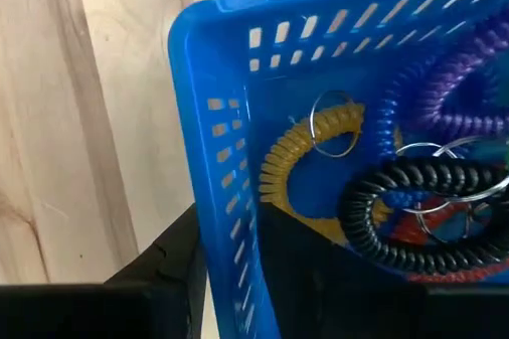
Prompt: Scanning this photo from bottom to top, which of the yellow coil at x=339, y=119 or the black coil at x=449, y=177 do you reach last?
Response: The yellow coil.

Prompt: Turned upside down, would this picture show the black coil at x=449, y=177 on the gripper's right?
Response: No.

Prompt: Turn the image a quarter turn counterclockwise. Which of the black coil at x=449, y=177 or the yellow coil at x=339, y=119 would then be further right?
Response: The black coil.

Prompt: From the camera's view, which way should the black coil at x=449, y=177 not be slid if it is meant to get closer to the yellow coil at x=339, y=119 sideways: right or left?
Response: Right.

